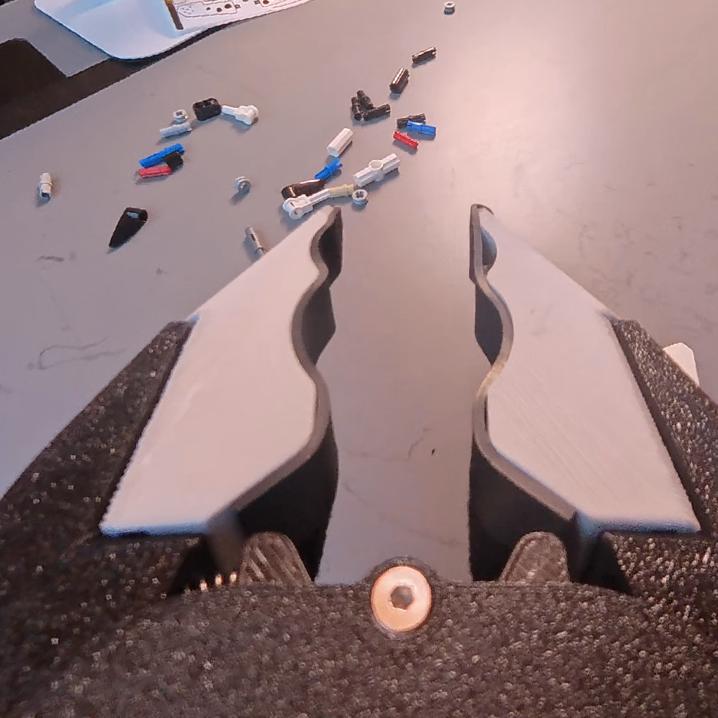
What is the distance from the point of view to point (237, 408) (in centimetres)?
8.3

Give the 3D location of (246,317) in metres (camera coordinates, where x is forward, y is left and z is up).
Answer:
(0.099, 0.020, 0.009)

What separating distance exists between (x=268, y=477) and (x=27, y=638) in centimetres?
2.7

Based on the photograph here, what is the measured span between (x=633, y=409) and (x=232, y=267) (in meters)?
0.199

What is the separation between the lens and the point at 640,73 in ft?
0.862

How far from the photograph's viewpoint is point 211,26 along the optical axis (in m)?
0.340

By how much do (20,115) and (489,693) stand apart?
1.294ft

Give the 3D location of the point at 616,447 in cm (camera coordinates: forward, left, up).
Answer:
(7.2, -3.6, -1.2)

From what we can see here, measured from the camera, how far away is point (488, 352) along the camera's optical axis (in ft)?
0.385

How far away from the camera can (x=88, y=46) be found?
356 millimetres

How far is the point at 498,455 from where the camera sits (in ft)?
0.240

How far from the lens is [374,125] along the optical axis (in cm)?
27.5

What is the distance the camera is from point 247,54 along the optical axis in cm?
32.6

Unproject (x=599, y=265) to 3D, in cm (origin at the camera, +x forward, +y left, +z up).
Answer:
(21.1, -10.4, 4.1)

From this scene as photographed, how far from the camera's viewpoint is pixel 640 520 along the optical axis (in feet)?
0.211
